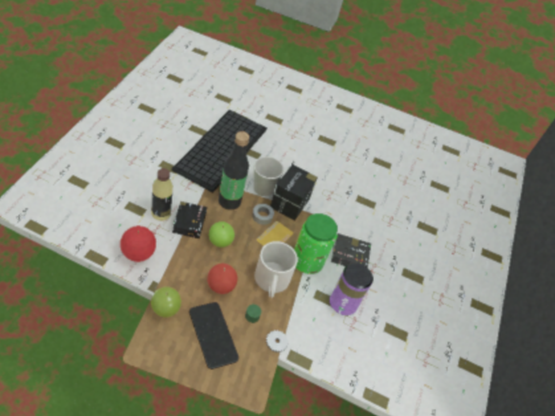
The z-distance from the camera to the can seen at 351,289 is 1.3 metres.
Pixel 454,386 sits 1.3 metres from the camera.
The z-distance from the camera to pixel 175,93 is 1.7 metres.
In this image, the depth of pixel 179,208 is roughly 1.4 metres.
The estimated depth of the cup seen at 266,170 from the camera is 1.5 metres.
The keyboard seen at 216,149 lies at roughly 1.6 metres from the camera.
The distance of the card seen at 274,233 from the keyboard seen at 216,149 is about 0.3 metres.
